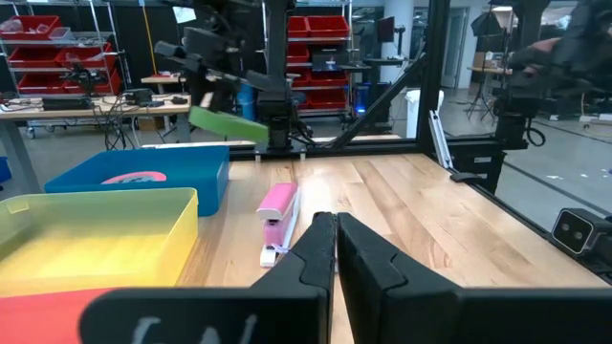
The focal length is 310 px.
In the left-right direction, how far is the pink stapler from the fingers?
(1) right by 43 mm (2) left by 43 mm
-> 2
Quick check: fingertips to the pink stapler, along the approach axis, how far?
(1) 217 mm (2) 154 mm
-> 1
